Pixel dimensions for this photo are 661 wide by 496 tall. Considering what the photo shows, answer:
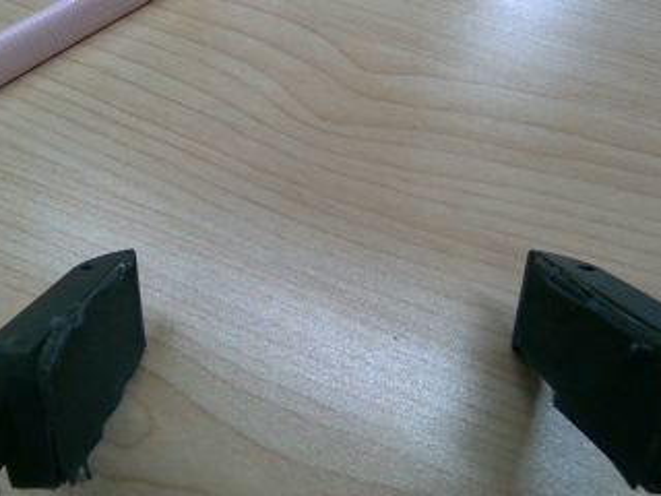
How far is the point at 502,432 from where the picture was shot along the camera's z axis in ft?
0.32

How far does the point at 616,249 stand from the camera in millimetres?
122

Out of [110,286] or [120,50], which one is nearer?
[110,286]

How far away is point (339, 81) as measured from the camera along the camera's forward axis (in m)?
0.14

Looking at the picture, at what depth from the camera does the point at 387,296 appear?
0.11 metres

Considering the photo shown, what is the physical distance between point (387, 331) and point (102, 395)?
0.06 meters

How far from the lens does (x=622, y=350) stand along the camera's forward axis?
0.07 metres

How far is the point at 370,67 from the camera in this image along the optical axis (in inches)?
5.78

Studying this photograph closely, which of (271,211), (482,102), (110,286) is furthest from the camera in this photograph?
(482,102)

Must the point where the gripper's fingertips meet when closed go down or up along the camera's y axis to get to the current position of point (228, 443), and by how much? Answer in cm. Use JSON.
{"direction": "down", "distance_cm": 3.4}

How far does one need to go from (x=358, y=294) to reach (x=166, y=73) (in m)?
0.10

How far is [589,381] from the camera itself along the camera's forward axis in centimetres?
7.4

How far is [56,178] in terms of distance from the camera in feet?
0.39

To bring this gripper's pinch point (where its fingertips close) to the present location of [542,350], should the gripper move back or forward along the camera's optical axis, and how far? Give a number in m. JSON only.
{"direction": "back", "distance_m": 0.028}

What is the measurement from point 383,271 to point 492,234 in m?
0.03

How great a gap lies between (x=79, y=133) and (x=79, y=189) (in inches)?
0.80

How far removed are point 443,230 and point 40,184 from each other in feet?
0.36

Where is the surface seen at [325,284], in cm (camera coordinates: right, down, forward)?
(-0.2, 0.9, 11.0)

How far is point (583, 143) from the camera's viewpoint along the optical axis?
138 millimetres

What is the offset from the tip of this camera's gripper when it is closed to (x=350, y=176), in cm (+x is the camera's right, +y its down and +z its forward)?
(0.7, -2.6, 1.3)

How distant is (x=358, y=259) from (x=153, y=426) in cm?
6.1

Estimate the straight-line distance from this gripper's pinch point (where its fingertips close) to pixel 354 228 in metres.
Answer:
0.01

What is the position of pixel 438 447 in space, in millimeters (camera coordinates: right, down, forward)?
(22, 41, 96)

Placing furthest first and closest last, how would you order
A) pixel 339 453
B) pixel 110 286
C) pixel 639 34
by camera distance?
pixel 639 34 > pixel 339 453 > pixel 110 286

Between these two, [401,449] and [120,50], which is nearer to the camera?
[401,449]

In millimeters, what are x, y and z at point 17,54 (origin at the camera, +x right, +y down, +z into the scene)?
(-98, -61, 131)

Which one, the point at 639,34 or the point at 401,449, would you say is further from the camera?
the point at 639,34
